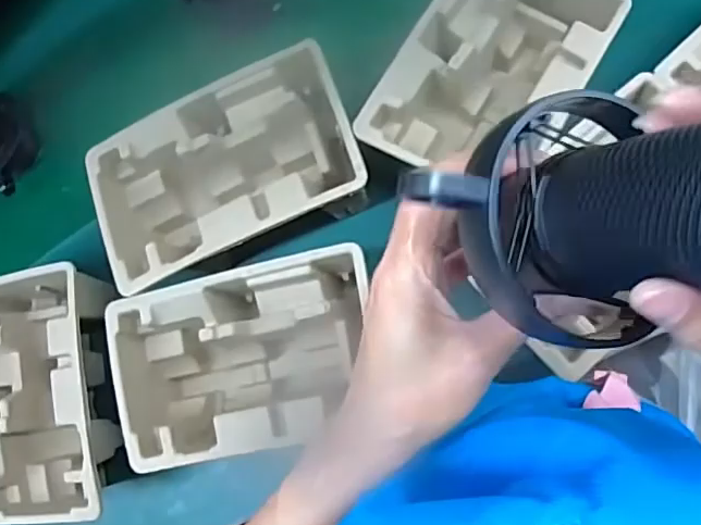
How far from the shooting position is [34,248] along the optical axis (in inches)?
26.58

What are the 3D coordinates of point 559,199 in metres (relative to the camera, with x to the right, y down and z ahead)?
(0.075, -0.025, 0.236)

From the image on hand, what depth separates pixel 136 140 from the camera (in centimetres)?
56.1

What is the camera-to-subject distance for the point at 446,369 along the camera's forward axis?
27.4 centimetres

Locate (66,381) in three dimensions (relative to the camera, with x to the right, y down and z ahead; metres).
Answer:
(-0.250, 0.089, 0.540)

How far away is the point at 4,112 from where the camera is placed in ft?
2.11

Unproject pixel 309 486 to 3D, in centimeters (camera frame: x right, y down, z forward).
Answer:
(-2.0, 10.1, 29.3)

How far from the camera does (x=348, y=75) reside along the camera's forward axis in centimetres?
77.3

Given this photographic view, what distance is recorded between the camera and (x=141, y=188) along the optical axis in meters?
0.60

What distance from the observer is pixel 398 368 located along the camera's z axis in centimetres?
27.5

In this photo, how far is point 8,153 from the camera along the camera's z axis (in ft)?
2.12

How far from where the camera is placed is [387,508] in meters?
0.24
